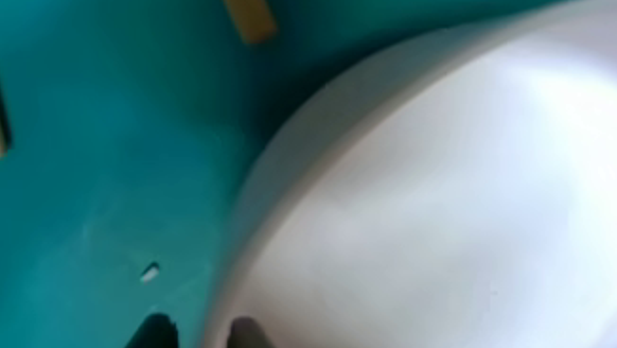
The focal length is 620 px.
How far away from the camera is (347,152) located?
122mm

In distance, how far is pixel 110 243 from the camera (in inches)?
5.42

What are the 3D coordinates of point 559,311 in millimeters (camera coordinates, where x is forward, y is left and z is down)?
(145, -52, 29)

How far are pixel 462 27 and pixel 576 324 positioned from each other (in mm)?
70

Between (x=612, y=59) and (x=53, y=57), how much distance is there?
0.355 feet

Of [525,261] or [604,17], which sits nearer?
[604,17]

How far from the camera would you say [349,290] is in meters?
0.137

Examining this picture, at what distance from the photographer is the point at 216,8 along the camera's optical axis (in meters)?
0.121

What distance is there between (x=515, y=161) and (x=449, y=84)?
0.071 ft

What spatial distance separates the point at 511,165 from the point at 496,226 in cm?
1.3

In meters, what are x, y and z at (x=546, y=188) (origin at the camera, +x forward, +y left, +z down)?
(0.135, -0.047, 0.002)

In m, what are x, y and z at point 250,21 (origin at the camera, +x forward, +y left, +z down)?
(0.120, 0.011, -0.030)

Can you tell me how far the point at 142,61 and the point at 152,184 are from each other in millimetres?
28

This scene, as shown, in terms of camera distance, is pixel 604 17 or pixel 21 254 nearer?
pixel 604 17

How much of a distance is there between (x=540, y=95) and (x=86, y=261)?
4.03 inches

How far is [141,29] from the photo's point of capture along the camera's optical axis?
12.1cm

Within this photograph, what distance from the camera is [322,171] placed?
0.124 metres

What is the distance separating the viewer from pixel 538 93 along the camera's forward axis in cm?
12.5

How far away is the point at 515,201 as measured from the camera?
0.443 ft

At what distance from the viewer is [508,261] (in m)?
0.140
